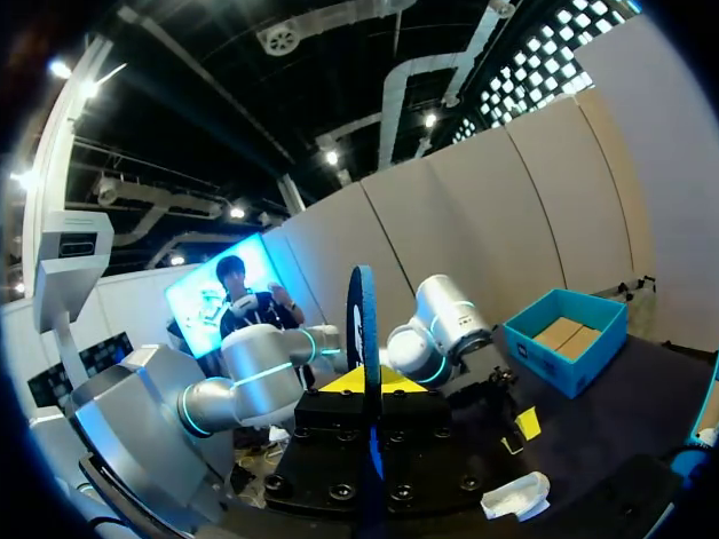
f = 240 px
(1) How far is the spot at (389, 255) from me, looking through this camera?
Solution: Roughly 196.5 centimeters from the viewpoint.
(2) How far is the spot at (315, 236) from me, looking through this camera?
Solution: Roughly 203.5 centimeters from the viewpoint.
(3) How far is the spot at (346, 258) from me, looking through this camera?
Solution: Roughly 201.9 centimeters from the viewpoint.
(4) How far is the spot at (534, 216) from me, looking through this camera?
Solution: Roughly 166.7 centimeters from the viewpoint.
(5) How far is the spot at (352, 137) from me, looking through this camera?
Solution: Roughly 507.3 centimeters from the viewpoint.
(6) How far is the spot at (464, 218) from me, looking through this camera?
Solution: Roughly 187.3 centimeters from the viewpoint.
